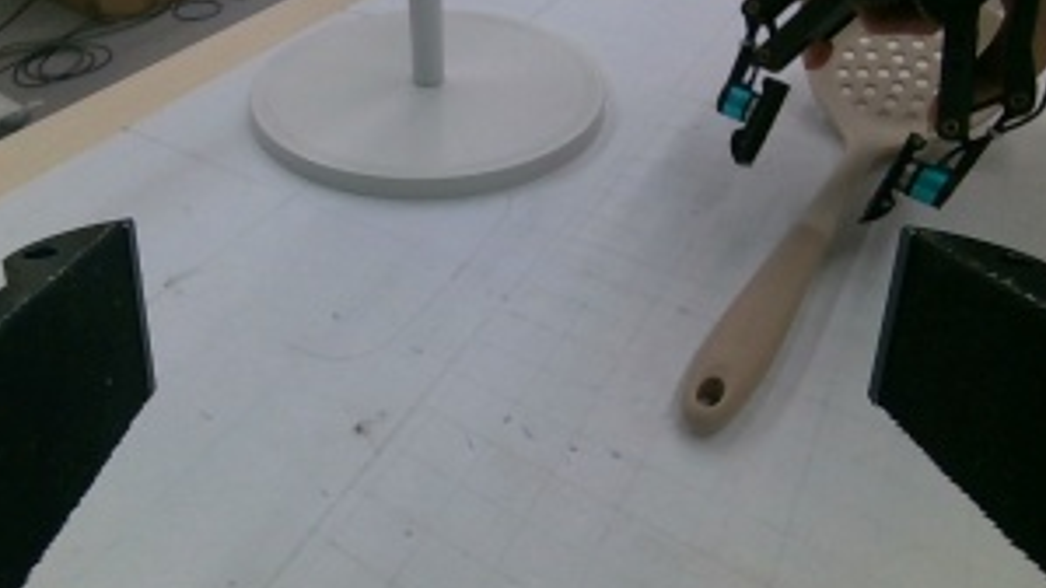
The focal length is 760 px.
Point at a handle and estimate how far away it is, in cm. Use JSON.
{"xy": [729, 362], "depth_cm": 27.3}
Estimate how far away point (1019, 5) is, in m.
0.28
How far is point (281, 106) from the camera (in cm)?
43.7
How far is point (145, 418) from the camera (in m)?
0.28
